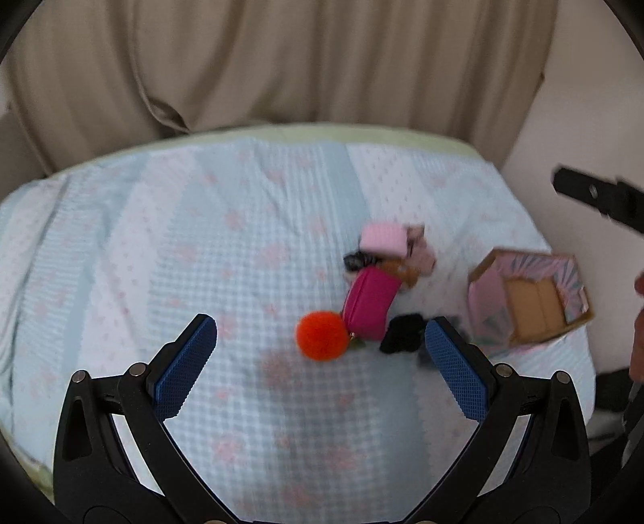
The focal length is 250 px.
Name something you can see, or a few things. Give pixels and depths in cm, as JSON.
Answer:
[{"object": "magenta pouch", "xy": [372, 303], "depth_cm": 32.9}, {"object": "orange pom-pom", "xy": [322, 336], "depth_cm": 30.9}]

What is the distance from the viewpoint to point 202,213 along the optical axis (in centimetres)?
45.4

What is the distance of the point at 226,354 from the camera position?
0.990 feet

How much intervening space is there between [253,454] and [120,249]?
0.439m

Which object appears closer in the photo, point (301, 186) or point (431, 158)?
point (301, 186)

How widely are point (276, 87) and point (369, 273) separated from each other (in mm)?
523

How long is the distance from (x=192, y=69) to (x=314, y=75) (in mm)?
322

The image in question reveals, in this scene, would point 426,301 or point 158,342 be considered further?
point 426,301

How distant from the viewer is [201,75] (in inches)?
17.87

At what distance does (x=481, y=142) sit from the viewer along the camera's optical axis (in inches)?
27.58

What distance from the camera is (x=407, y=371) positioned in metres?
0.310

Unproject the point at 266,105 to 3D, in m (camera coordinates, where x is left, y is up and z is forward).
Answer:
(0.147, 0.385, 0.566)

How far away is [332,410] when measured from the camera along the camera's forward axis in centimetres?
27.1

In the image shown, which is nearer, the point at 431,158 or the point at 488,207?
the point at 488,207

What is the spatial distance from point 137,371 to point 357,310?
0.937 ft

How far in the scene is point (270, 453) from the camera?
0.226 metres

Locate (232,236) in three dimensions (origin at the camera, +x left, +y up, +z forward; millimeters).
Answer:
(160, 25, 425)

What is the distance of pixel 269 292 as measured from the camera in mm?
370
